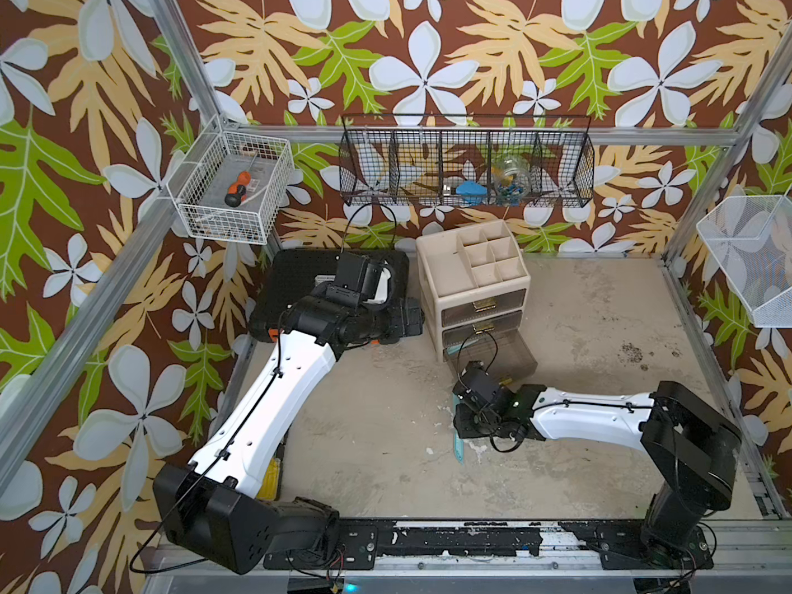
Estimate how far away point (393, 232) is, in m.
1.22
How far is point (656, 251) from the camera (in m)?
1.28
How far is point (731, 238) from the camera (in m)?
1.01
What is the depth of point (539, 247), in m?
1.26
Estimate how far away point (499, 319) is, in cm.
90.9
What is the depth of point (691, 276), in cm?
117.6
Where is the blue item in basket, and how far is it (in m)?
(471, 191), 0.969 m
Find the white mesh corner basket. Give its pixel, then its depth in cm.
(790, 262), 82.4 cm
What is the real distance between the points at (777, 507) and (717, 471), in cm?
59.1
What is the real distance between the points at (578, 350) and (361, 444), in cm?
56.3
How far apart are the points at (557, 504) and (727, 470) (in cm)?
42.0
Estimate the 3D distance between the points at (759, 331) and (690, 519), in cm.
54.4
